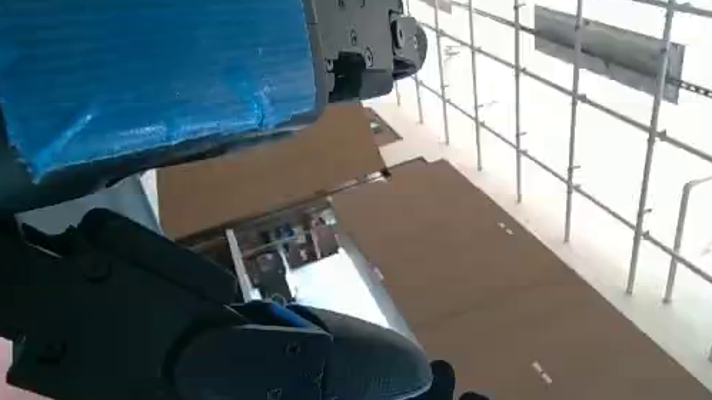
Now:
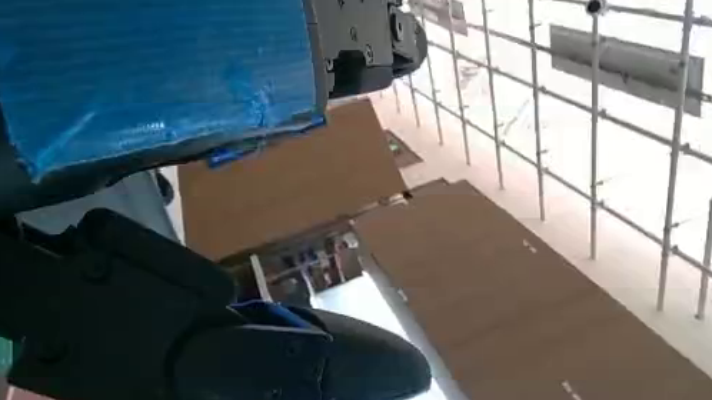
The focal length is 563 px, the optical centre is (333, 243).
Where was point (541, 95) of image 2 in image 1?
[522, 76]
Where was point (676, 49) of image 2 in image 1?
[658, 35]
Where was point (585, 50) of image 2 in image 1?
[568, 33]
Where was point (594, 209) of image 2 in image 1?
[569, 192]
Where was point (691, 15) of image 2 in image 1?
[674, 1]
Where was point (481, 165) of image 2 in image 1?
[459, 144]
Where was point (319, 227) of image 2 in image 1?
[297, 203]
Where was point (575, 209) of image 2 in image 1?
[551, 191]
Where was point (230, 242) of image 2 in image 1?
[206, 216]
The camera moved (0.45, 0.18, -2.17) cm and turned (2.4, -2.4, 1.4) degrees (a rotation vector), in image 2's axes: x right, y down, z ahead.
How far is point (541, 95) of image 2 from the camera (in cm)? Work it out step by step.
In image 1: (522, 76)
Lens distortion: small
Corrected for the turn = (522, 76) rotated by (-2.4, 2.4, -1.4) degrees = (542, 94)
Shift in x = 542 - 541 = 1 px, too small to triangulate
Estimated depth ≈ 399.3 cm
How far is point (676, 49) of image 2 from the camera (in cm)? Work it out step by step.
In image 1: (658, 35)
Lens distortion: small
Corrected for the turn = (658, 35) rotated by (-2.4, 2.4, -1.4) degrees = (680, 48)
Shift in x = 680 - 676 = 4 px, too small to triangulate
Estimated depth ≈ 285.5 cm
